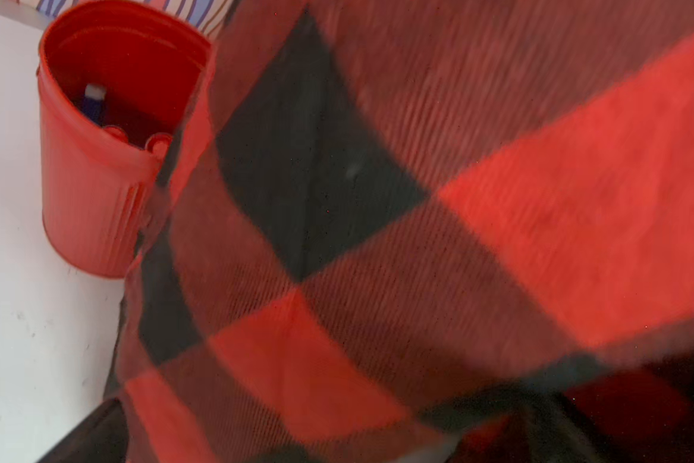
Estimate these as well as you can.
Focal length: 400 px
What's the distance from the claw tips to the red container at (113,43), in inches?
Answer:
9.7
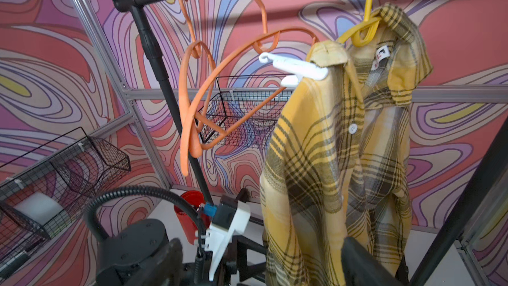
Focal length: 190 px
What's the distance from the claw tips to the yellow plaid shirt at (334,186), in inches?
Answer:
5.2
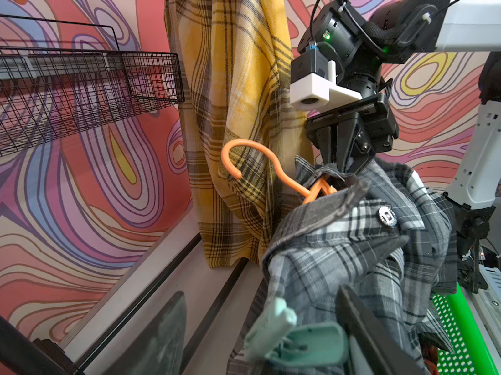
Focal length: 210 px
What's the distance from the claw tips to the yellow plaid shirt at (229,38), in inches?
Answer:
11.1
